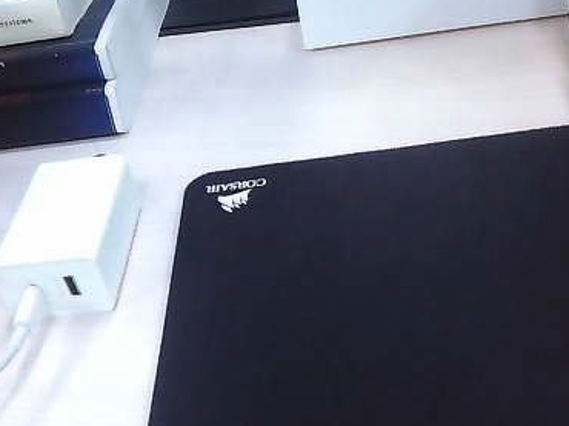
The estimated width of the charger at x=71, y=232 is 5.1 centimeters.
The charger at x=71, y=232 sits 28.7 centimeters from the camera.
